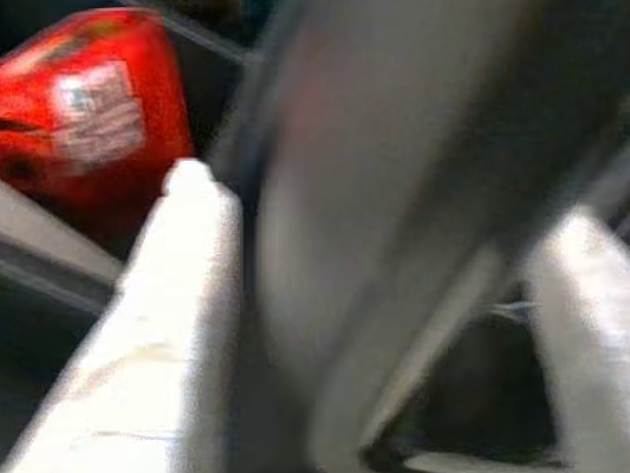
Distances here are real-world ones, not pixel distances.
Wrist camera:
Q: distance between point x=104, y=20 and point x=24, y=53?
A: roughly 2 centimeters
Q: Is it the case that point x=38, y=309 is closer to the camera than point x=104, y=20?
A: yes
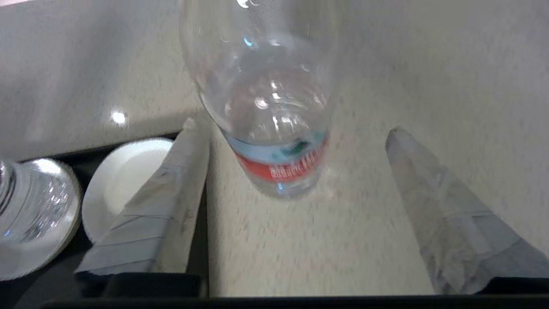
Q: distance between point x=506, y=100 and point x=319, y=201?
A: roughly 17 centimeters
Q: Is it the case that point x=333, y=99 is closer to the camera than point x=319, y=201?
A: no
